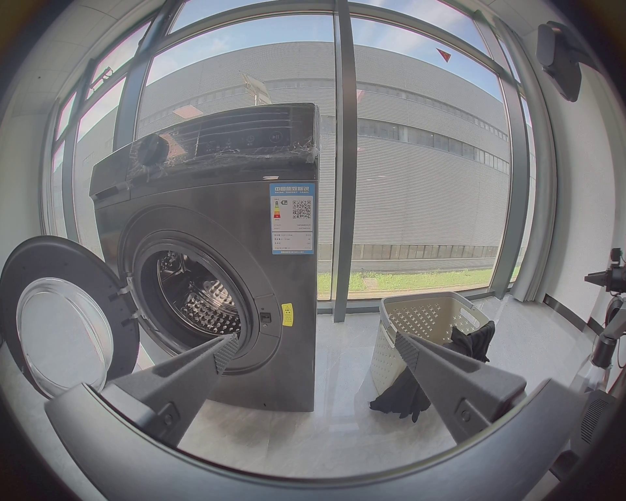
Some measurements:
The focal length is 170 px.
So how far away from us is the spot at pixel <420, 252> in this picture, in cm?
Somewhere near 100.5cm.
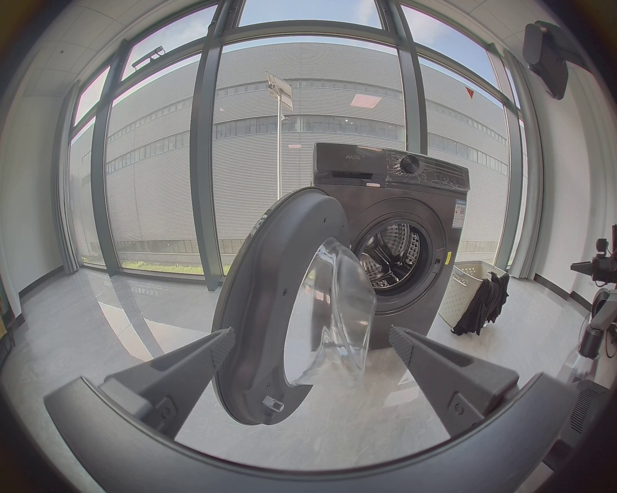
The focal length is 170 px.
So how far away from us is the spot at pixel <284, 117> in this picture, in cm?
Somewhere near 96.0cm.
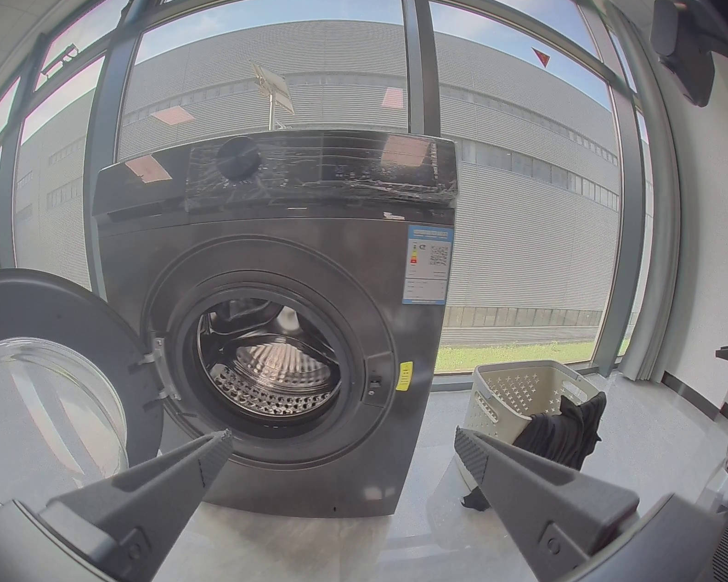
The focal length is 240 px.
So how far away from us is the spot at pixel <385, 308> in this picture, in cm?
Somewhere near 34.8cm.
